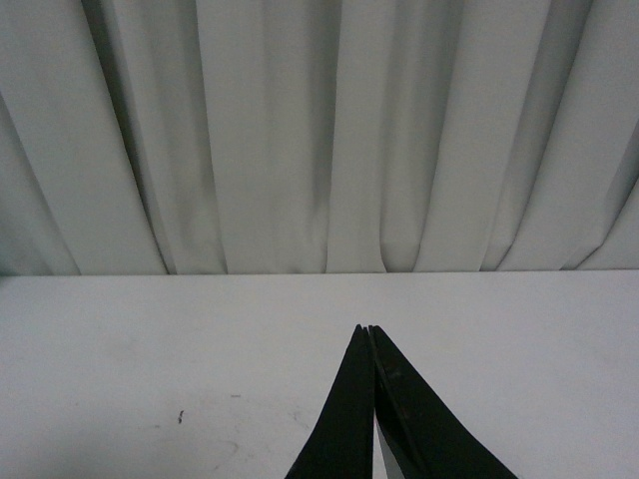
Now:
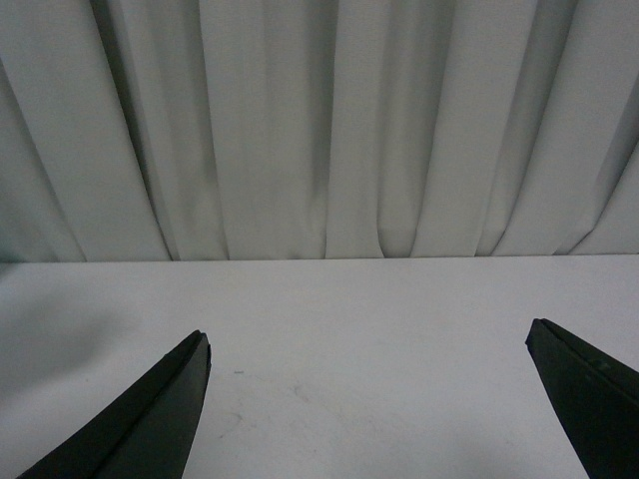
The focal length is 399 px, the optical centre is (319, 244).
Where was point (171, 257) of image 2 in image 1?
[167, 271]
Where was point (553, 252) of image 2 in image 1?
[560, 268]
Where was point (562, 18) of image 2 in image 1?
[573, 29]
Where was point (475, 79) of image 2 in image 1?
[483, 91]
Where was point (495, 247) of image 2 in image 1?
[501, 262]
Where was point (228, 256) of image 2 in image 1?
[226, 271]
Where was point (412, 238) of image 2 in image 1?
[416, 252]
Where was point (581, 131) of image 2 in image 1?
[592, 144]
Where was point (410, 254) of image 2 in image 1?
[414, 269]
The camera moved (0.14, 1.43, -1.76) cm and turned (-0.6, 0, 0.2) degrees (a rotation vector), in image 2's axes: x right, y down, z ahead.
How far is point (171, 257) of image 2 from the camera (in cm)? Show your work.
Same point in image 1: (167, 271)
Lens distortion: small
Without the rotation = (167, 271) rotated by (0.6, 0, -0.2) degrees = (167, 267)
Disparity in y = 267 - 257 = 10 px
Pixels from centre = 267 - 244 = 23 px
Depth = (focal length · move down - pixels from centre · move ahead) / disparity = (399 · 1.43 - 23 · (-1.76)) / 10 = (570.57 - (-40.48)) / 10 = 611.05 / 10 = 61.1 cm
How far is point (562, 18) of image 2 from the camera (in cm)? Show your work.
Same point in image 1: (573, 29)
Lens distortion: small
Without the rotation = (573, 29) rotated by (0.6, 0, -0.2) degrees = (574, 23)
Disparity in x = 574 - 562 = 12 px
Pixels from centre = 574 - 319 = 255 px
Depth = (focal length · move right - pixels from centre · move ahead) / disparity = (399 · 0.14 - 255 · (-1.76)) / 12 = (55.86 - (-448.8)) / 12 = 504.66 / 12 = 42.1 cm
